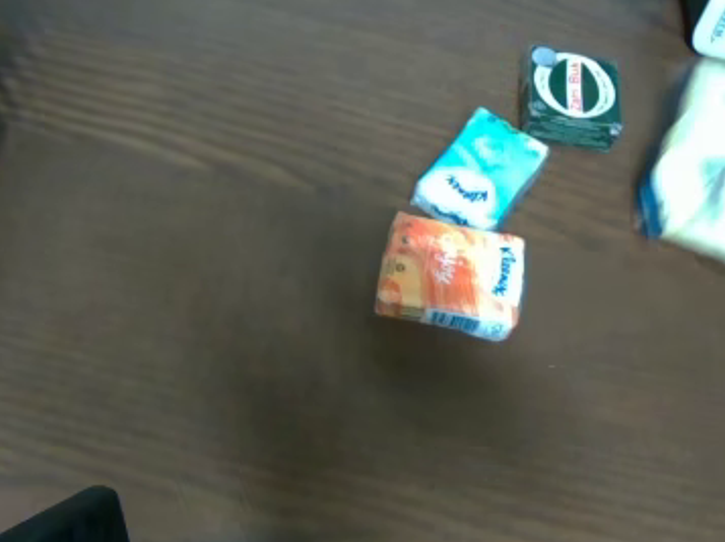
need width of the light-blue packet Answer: 4.9 cm
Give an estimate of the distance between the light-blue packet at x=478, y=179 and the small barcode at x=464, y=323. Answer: 8.3 cm
